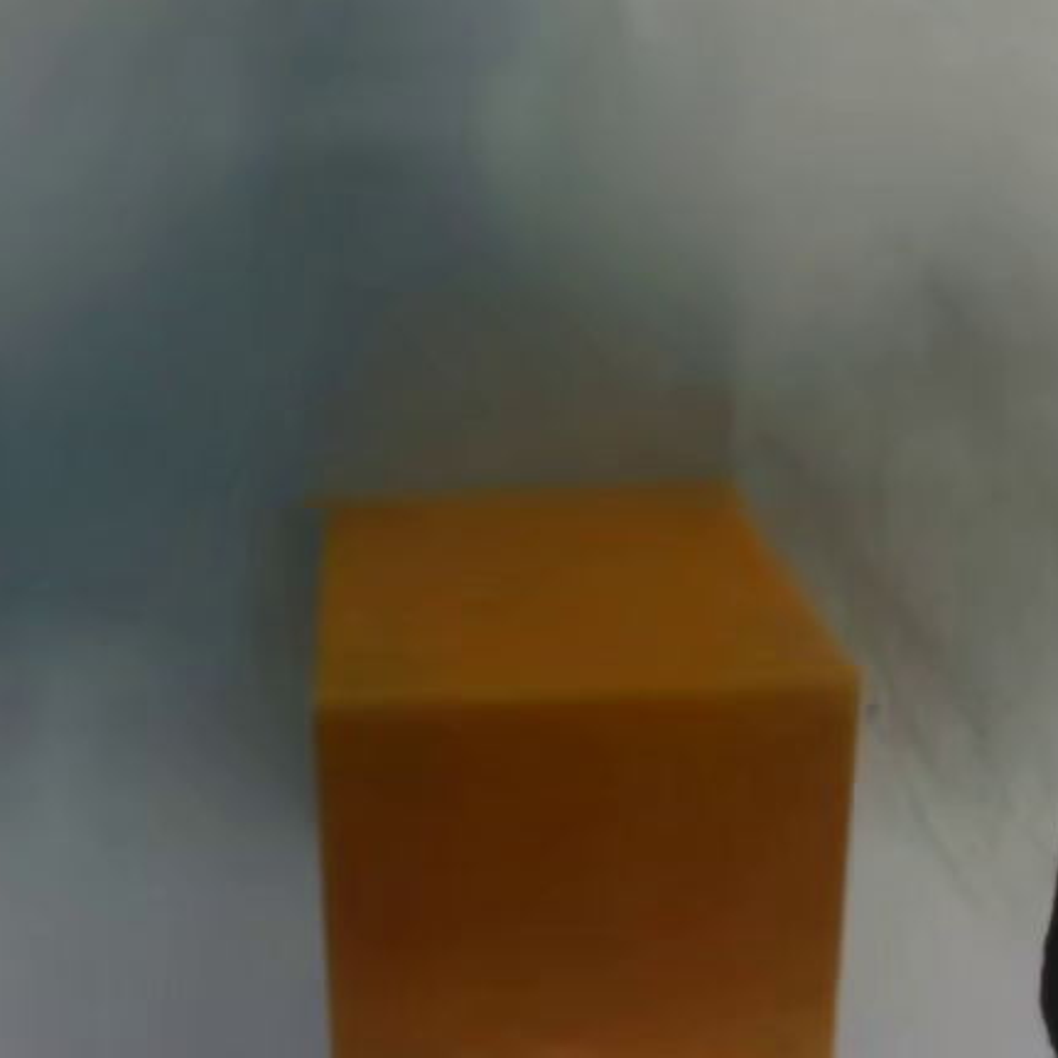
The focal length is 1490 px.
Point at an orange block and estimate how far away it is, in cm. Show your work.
Position in the image: (590, 708)
Edges: (320, 772), (850, 772)
Span in the image = 850 - 320 = 530 px
Actual span ≈ 3.9 cm
Distance from the camera = focal length * actual span / span in the image = 1490 * 3.9 / 530 = 11.0 cm
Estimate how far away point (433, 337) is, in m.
0.145
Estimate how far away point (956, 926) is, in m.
0.167
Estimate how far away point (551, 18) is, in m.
0.138
